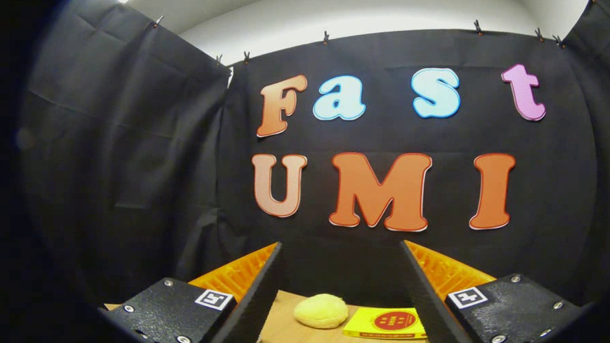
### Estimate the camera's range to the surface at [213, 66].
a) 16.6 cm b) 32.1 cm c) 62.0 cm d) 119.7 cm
d) 119.7 cm

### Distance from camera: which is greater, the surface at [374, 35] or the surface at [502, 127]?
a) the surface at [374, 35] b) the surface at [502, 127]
a) the surface at [374, 35]

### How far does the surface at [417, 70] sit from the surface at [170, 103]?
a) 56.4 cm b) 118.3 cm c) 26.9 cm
b) 118.3 cm

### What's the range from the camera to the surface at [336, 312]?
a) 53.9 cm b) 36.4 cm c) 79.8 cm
a) 53.9 cm

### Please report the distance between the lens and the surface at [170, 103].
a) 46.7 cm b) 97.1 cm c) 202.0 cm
b) 97.1 cm

